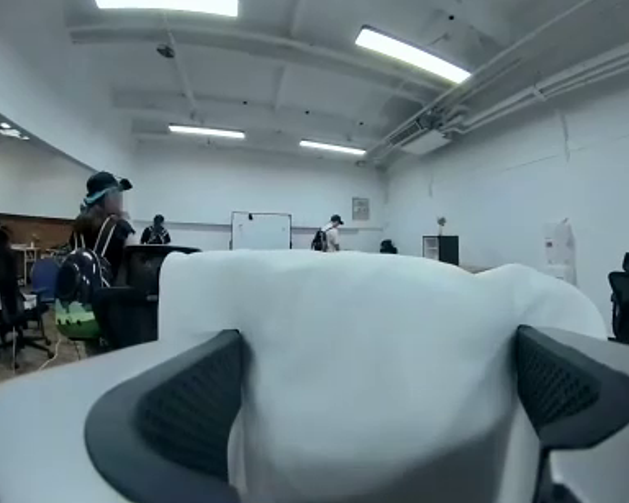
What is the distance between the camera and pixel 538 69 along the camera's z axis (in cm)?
182.5

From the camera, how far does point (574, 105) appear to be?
160.2cm

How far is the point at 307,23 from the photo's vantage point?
236.4 centimetres

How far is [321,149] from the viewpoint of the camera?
214.18 inches

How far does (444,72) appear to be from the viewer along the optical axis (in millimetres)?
1889

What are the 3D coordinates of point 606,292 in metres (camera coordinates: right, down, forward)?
(3.155, 0.663, 1.585)

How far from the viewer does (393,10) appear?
1960mm

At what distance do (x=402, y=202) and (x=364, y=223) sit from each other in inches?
45.03

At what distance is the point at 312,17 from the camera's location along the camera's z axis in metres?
2.255

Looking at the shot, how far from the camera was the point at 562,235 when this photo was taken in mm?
1958

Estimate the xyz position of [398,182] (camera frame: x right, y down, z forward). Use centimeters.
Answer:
(200.4, -165.2, 555.4)

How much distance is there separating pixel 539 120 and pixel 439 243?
231.4 centimetres

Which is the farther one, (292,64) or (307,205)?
(307,205)

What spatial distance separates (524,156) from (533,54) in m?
1.454

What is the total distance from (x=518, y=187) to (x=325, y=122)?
3.849 m

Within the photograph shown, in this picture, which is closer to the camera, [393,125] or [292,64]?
[292,64]

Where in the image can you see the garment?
(380, 312)

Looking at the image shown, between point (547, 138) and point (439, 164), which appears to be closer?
point (547, 138)
